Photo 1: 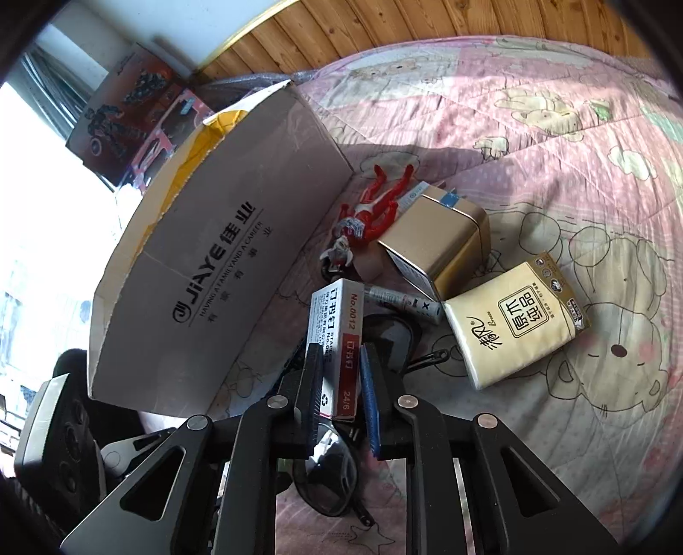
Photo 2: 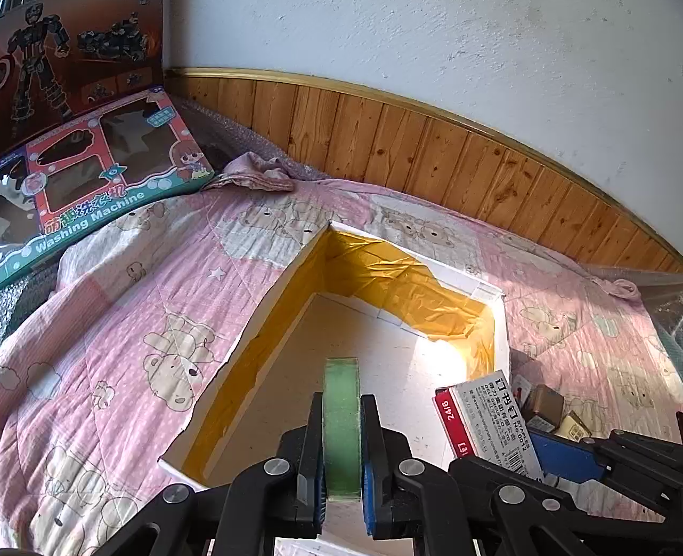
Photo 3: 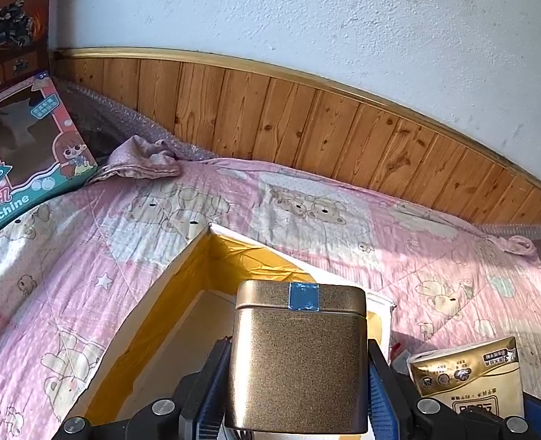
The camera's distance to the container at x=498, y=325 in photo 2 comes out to 321 millimetres.
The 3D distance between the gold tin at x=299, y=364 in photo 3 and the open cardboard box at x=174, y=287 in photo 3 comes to 247 millimetres.
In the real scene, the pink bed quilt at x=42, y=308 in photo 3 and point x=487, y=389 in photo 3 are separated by 469 millimetres, point to point.
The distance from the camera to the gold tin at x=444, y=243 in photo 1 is 128 millimetres.
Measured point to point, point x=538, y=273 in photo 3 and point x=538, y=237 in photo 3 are 130 millimetres apart.
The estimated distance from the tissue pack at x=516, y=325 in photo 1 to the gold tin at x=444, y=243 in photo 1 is 57 millimetres.
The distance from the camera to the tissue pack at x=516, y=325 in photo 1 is 109 millimetres.
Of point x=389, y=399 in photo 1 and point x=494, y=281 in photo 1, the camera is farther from point x=494, y=281 in photo 1.
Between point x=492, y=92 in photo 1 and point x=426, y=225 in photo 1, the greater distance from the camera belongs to point x=492, y=92 in photo 1.
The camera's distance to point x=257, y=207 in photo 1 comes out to 193 millimetres.
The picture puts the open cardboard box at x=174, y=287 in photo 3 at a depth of 310 millimetres.
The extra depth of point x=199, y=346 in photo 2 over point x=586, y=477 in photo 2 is 254 millimetres.
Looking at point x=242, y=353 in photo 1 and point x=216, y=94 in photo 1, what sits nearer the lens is point x=242, y=353 in photo 1.
